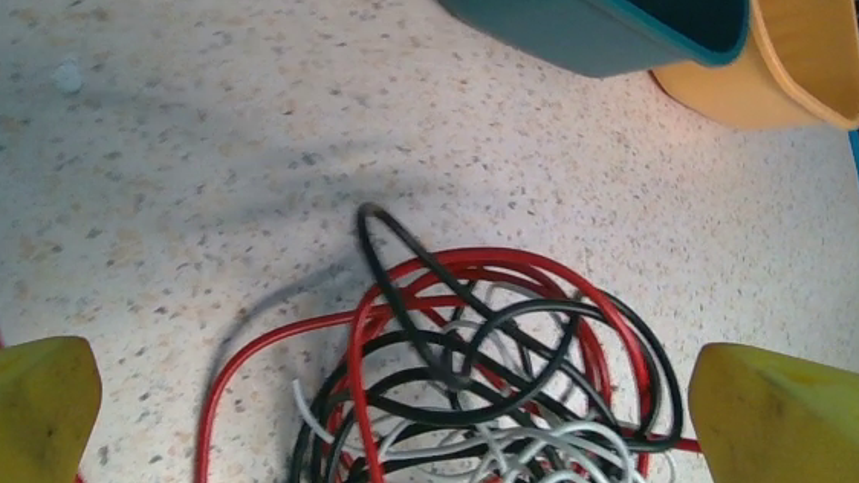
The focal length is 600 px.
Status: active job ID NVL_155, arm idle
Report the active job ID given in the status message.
NVL_155
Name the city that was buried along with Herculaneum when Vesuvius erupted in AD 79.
Pompeii
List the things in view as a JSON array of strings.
["red cables", "black cables", "white cables", "teal container", "yellow-orange container", "yellow gripper fingers", "speckled surface"]
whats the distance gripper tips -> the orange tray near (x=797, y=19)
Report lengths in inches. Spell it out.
Seventeen inches
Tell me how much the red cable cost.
I can't tell what the red cable cost from a photo.
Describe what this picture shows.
A tangle of red, black and white cables lies on a speckled pale surface, with a teal container and a yellow-orange container at the top right and yellow gripper fingers at the lower left and right edges.
